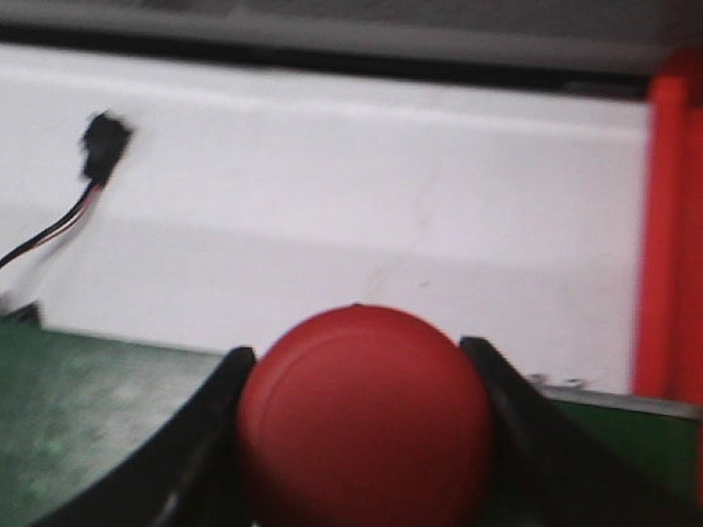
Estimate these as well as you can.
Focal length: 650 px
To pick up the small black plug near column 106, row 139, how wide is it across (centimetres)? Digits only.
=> 2.3
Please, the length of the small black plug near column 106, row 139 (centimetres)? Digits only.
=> 3.7
